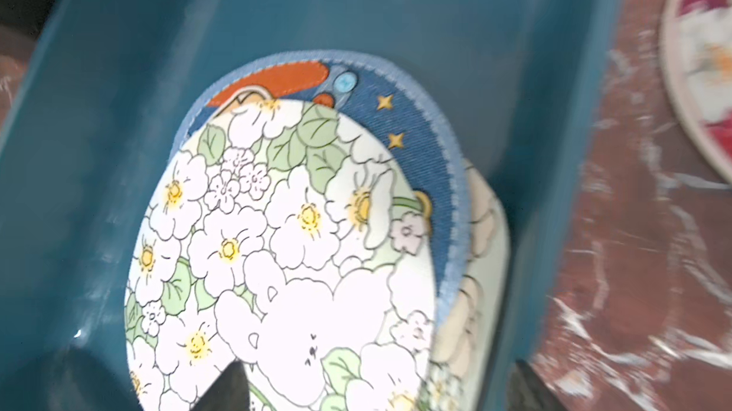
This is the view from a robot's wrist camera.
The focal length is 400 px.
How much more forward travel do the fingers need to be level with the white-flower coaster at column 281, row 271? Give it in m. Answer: approximately 0.090 meters
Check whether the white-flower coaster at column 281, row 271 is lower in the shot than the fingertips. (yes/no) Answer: no
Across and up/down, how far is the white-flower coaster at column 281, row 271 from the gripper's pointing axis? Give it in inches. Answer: 1.8 inches left / 1.9 inches down
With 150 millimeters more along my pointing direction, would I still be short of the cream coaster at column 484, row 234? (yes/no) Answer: no
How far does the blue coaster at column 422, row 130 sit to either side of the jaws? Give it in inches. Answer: 0.9 inches right
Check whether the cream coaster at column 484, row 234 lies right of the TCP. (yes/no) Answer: yes
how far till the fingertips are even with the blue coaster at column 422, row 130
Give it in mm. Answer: approximately 116 millimeters
